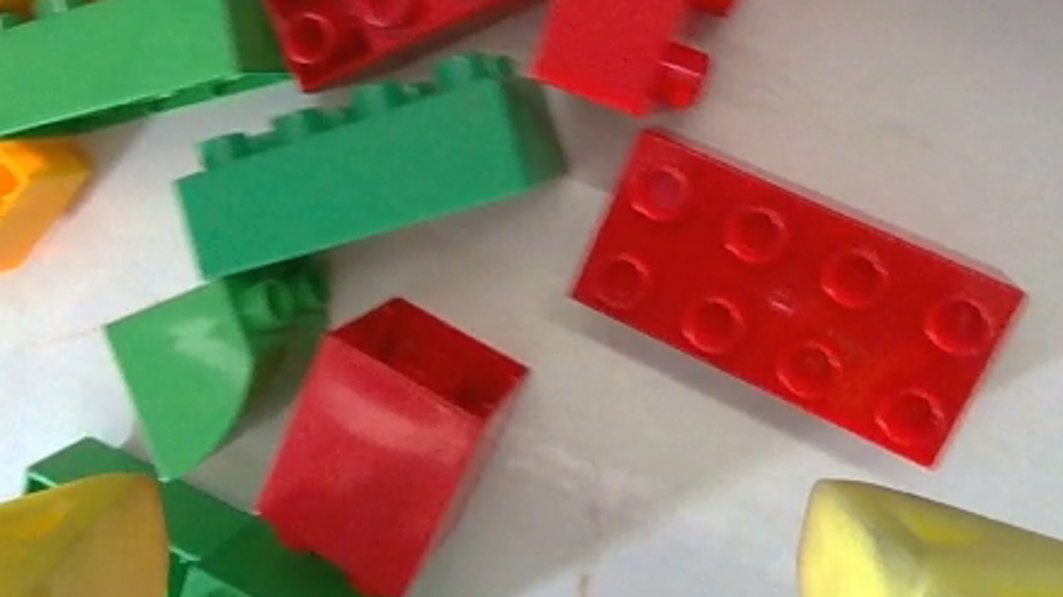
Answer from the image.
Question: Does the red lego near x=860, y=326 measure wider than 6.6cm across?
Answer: no

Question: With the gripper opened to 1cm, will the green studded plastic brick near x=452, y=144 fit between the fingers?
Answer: no

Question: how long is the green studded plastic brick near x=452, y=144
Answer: roughly 6.7cm

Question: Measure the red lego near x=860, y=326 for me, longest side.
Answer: roughly 6.1cm

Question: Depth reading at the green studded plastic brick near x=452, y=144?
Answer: roughly 15.4cm

